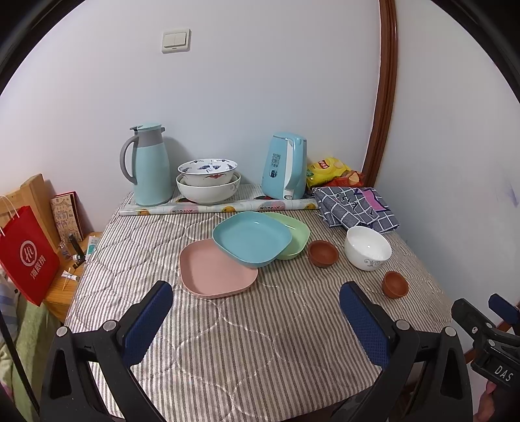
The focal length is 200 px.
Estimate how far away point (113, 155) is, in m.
0.56
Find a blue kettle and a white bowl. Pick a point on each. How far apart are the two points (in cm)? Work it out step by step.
Blue kettle: pixel (284, 175), depth: about 58.3 cm
White bowl: pixel (206, 195), depth: about 52.3 cm
Offset across the image: about 22.9 cm
Depth offset = 58.3 - 52.3 = 6.0 cm
Straight-line distance = sqrt(offset across the image^2 + depth offset^2) = sqrt(22.9^2 + 6.0^2) = 23.7 cm
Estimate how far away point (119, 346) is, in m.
0.06
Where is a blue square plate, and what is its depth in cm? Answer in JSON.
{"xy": [252, 238], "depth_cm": 42.2}
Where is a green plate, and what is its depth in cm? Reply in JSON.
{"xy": [300, 232], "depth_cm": 49.0}
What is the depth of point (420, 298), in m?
0.34
